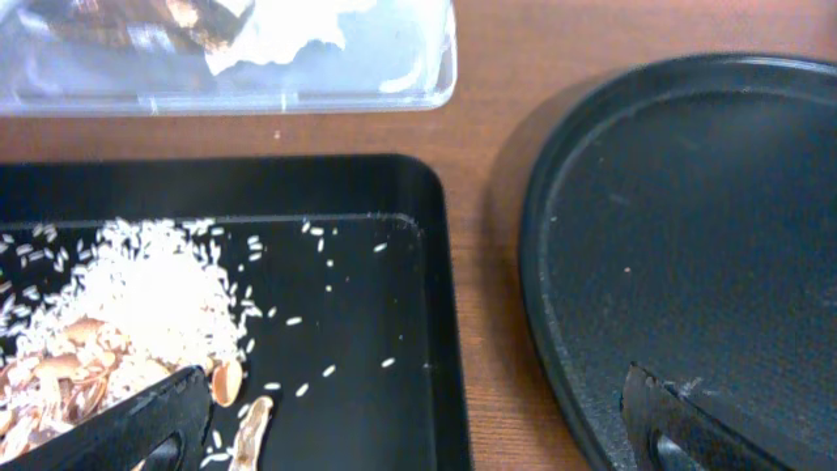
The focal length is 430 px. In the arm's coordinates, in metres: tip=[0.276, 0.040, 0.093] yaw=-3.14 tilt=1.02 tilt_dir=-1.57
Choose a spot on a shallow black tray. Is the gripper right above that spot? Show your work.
Shallow black tray: pixel (375, 419)
Spot straight below the gripper: (414, 443)
Error right in the image: about -0.017 m
Error up in the image: about 0.010 m
Image right, in the arm's axes = (cos(yaw), sin(yaw)) = (cos(-3.14), sin(-3.14)) = (-1.000, -0.002)
Image up, in the arm's axes = (-sin(yaw), cos(yaw)) = (0.002, -1.000)
Move = error right * image right + error up * image up = -0.017 * (-1.000, -0.002) + 0.010 * (0.002, -1.000) = (0.017, -0.010) m
Goal = tip + move = (0.276, 0.040) + (0.017, -0.010) = (0.293, 0.030) m
Distance to move = sqrt(0.017^2 + (-0.010)^2) = 0.01972 m
Lined up (within 0.02 m)? 0.01972 < 0.02, so yes
